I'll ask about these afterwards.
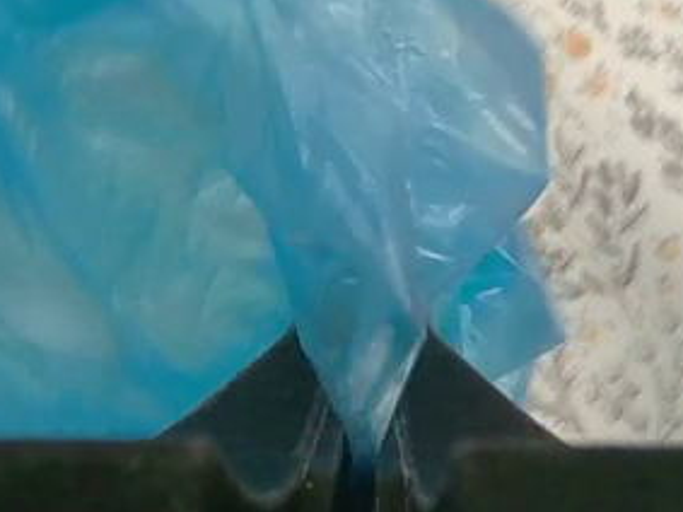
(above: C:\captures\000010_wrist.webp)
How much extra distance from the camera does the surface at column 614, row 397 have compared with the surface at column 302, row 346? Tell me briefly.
Close to 14.8 inches.
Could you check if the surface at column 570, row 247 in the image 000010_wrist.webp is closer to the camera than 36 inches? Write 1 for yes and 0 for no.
1
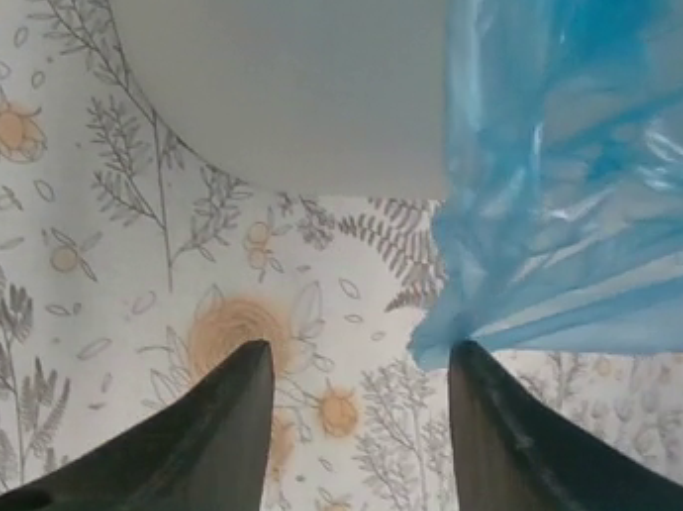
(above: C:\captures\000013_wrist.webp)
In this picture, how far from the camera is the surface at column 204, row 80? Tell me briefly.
9.9 inches, roughly.
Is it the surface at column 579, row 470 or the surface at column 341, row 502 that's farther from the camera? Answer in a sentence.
I think the surface at column 341, row 502.
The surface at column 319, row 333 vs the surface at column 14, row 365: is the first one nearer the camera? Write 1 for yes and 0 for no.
0
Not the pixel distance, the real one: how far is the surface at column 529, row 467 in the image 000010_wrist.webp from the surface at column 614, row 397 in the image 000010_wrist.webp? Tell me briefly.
Approximately 18.6 inches.
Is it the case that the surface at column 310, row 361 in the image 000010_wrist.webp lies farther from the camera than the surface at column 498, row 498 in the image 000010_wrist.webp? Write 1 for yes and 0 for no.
1
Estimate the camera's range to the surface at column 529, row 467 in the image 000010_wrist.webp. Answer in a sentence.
I'd say 1.4 inches.
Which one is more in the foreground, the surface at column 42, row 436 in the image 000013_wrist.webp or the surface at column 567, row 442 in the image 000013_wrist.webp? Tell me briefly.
Closer: the surface at column 567, row 442 in the image 000013_wrist.webp
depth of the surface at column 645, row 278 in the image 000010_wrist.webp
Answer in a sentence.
It's 19.8 inches away.
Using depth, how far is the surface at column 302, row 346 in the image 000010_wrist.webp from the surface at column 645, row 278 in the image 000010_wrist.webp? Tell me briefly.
Around 16.9 inches.
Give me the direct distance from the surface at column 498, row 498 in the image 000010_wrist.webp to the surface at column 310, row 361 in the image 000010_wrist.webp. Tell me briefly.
Roughly 2.7 inches.
